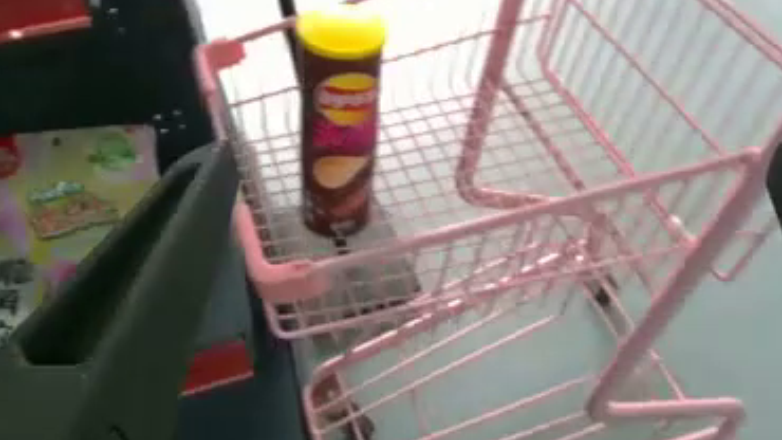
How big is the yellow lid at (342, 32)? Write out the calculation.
Physical size ≈ 6.7 cm
Opposite edges: (296, 32), (385, 32)
Size in pixels = 385 - 296 = 89 px
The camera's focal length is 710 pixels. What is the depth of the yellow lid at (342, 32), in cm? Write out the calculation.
Distance = focal length · physical size / size in pixels = 710 · 6.7 / 89 = 53.4 cm
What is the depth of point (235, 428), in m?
1.030
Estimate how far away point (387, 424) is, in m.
1.150
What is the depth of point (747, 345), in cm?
127.5
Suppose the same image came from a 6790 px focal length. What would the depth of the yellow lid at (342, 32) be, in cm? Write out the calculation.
Distance = focal length · physical size / size in pixels = 6790 · 6.7 / 89 = 511.2 cm
